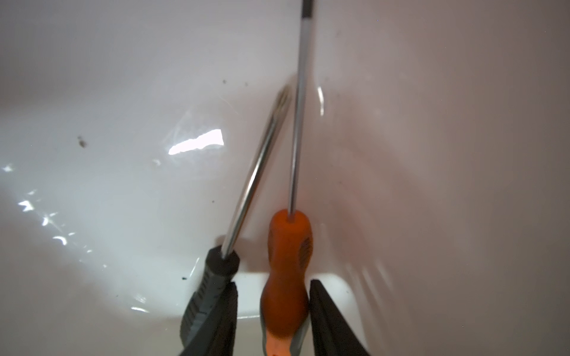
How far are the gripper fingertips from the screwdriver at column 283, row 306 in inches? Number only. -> 0.4
